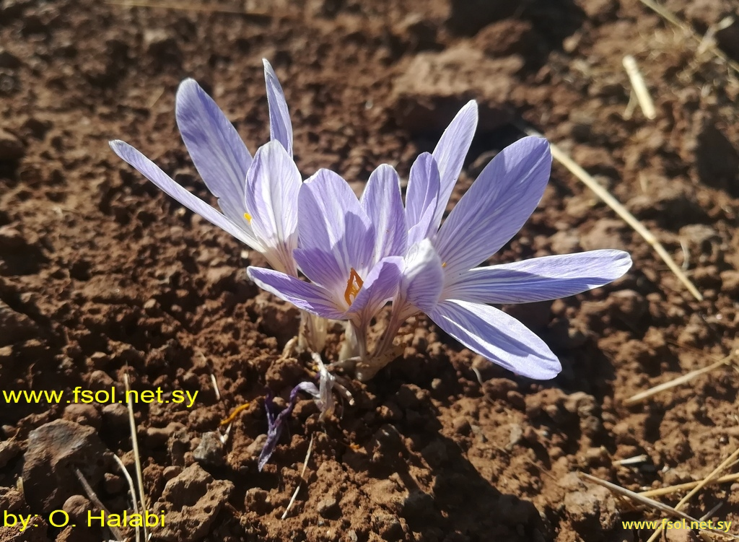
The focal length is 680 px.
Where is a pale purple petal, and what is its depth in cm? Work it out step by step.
Position in the image: (540, 278)
Edges: (444, 293), (630, 263)
Apparent size = sqrt((630 - 444)^2 + (293 - 263)^2) = 188 px
Physical size: about 3.7 cm
Depth = focal length * physical size / apparent size = 680 * 3.7 / 188 = 13.4 cm
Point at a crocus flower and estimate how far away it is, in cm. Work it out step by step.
Position in the image: (474, 285)
Edges: (463, 343), (541, 139)
Apparent size = sqrt((541 - 463)^2 + (343 - 139)^2) = 218 px
Physical size: about 4.3 cm
Depth = focal length * physical size / apparent size = 680 * 4.3 / 218 = 13.4 cm
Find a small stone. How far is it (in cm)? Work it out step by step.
Position in the image: (61, 462)
Edges: (26, 500), (94, 429)
Apparent size = sqrt((94 - 26)^2 + (500 - 429)^2) = 98 px
Physical size: about 2.1 cm
Depth = focal length * physical size / apparent size = 680 * 2.1 / 98 = 14.6 cm
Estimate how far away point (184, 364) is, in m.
0.16
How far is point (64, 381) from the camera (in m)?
0.15
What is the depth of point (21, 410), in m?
0.15
